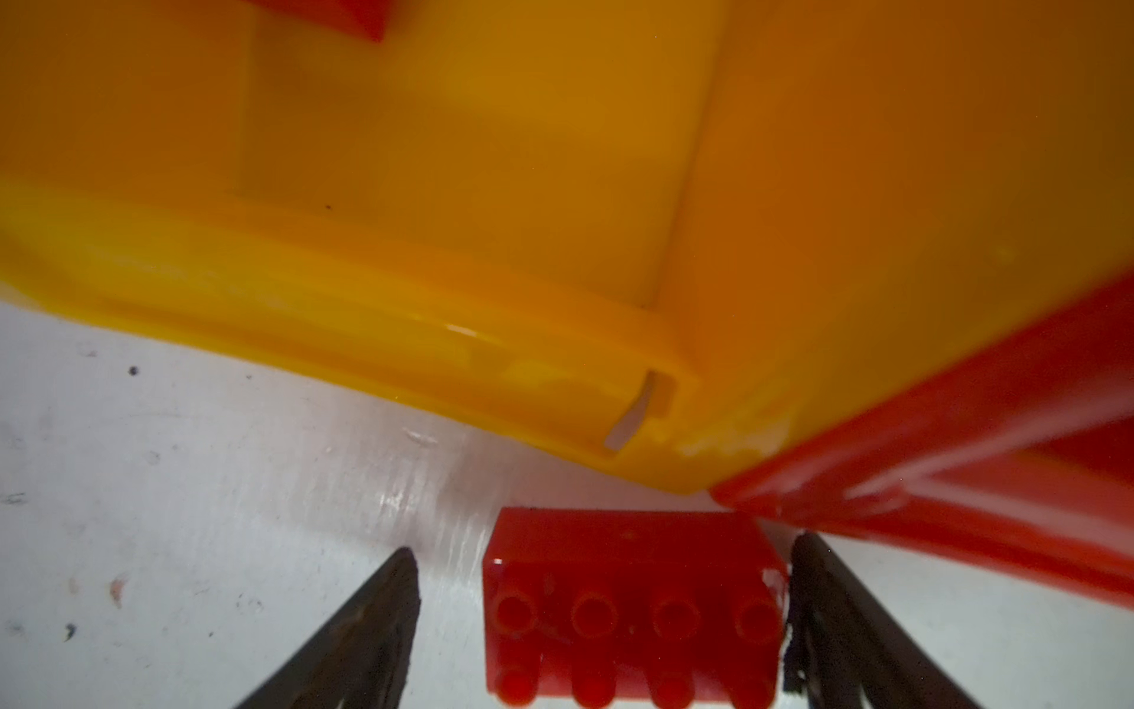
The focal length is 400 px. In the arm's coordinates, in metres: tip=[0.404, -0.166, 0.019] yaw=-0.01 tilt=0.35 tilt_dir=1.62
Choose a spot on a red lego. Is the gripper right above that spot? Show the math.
Red lego: at (635, 604)
Going straight down, the gripper lands at: (565, 578)
Gap right in the image ≈ 0.015 m
Gap up in the image ≈ 0.001 m
Image right, in the arm's axes = (cos(yaw), sin(yaw)) = (cos(-0.01), sin(-0.01)) = (1.000, -0.010)
Image up, in the arm's axes = (-sin(yaw), cos(yaw)) = (0.010, 1.000)
Move = gap right × image right + gap up × image up = 0.015 × (1.000, -0.010) + 0.001 × (0.010, 1.000) = (0.015, 0.001) m
New position = tip + move = (0.404, -0.166) + (0.015, 0.001) = (0.419, -0.165) m
Length of the move = √(0.015² + 0.001²) = 0.015 m
Lined up (within 0.02 m)? 0.015 < 0.02, so yes
